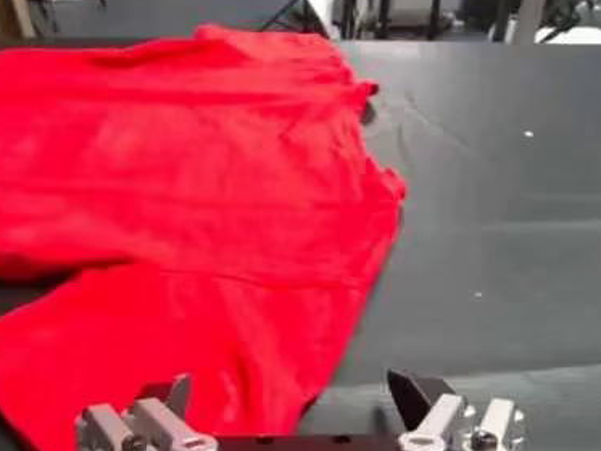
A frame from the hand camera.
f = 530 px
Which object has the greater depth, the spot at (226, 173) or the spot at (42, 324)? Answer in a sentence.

The spot at (226, 173) is farther.

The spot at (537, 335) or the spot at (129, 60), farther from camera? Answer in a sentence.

I think the spot at (129, 60).

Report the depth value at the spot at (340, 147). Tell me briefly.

39.5 cm or so.

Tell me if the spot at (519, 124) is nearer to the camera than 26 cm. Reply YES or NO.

NO

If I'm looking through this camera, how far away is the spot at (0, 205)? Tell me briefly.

Somewhere near 31.3 cm.

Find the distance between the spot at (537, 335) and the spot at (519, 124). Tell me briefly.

Roughly 24.5 cm in a straight line.

